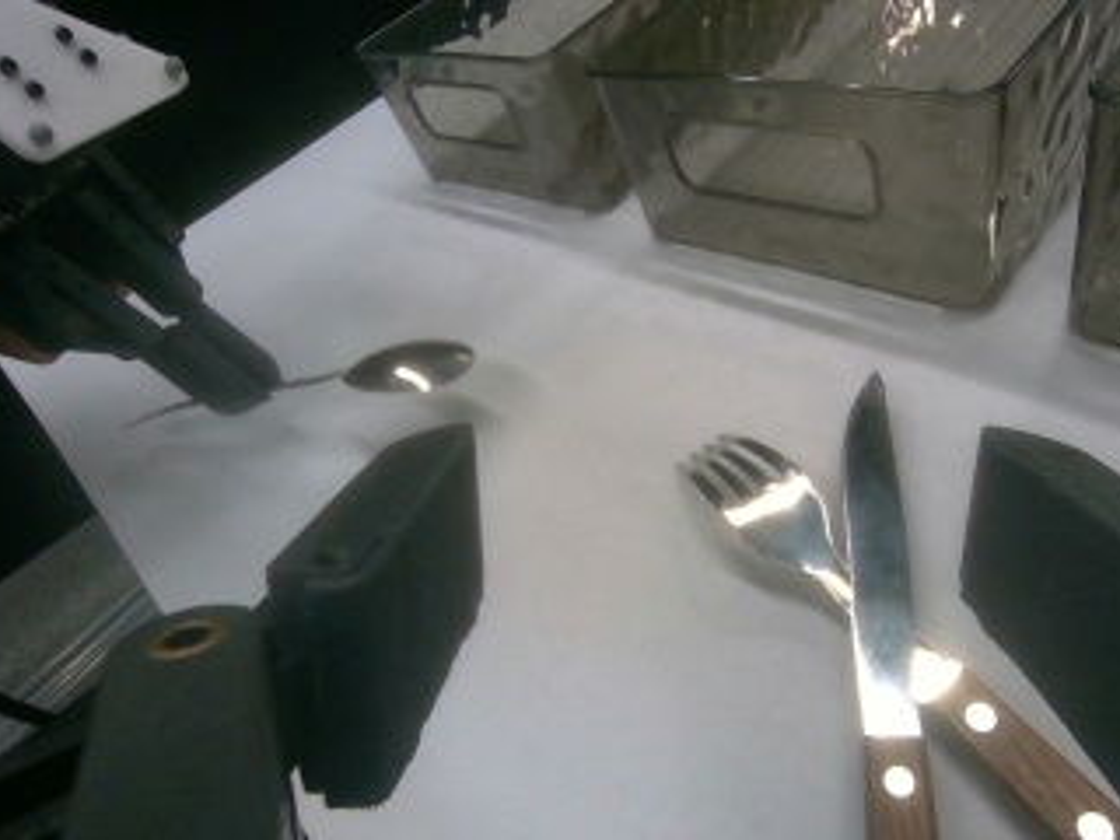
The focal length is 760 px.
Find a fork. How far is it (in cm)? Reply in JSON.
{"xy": [754, 484], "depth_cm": 21.3}
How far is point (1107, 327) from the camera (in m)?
0.216
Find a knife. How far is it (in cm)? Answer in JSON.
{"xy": [897, 778], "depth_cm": 15.3}
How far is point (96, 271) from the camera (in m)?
0.276
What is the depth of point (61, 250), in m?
0.267
